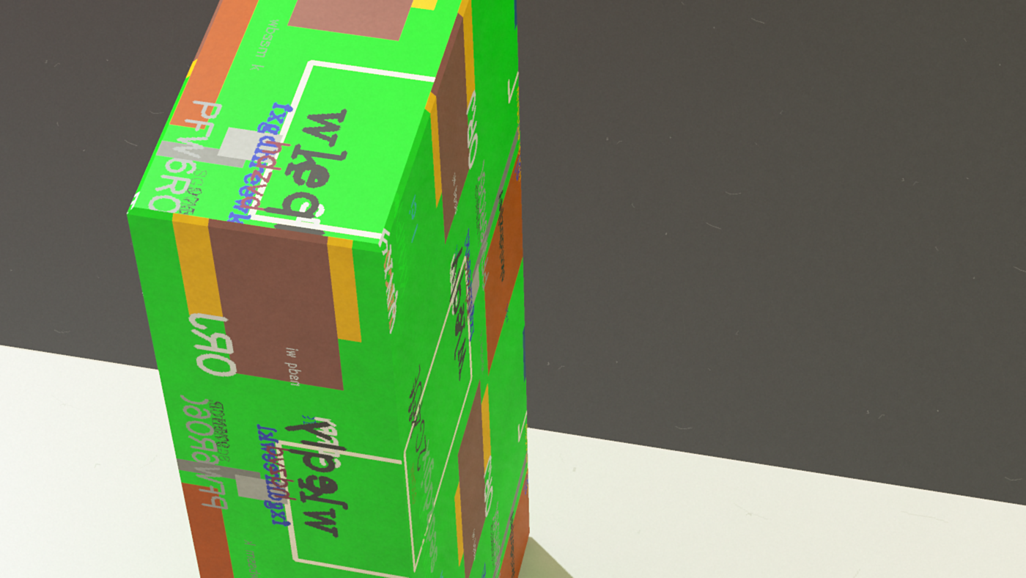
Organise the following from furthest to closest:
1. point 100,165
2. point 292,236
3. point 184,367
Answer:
point 100,165, point 184,367, point 292,236

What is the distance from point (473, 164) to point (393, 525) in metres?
0.06

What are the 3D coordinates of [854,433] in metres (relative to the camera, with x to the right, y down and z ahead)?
(0.194, 0.082, 1.408)

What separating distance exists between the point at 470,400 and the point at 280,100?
0.09 m

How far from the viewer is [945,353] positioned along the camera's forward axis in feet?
4.74

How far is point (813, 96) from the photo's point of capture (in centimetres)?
158.6

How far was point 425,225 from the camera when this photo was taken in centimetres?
36.4

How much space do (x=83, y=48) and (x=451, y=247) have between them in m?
1.28

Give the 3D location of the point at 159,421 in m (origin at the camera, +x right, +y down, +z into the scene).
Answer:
(-0.078, 0.029, 0.549)

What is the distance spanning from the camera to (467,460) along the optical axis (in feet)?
1.42

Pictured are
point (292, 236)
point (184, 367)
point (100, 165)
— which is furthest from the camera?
point (100, 165)

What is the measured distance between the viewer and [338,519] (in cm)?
38.9

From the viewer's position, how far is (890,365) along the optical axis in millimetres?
1440

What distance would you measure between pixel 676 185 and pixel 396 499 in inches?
45.93

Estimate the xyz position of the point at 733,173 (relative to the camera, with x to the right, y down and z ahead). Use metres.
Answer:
(0.137, -0.072, 1.543)

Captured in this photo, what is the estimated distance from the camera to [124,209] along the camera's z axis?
5.031 feet

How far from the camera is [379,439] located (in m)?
0.37

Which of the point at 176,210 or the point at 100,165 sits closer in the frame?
the point at 176,210

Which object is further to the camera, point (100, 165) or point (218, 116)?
point (100, 165)

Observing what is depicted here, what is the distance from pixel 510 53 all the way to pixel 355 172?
74mm

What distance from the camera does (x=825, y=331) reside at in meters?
1.46

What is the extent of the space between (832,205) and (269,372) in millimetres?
1185
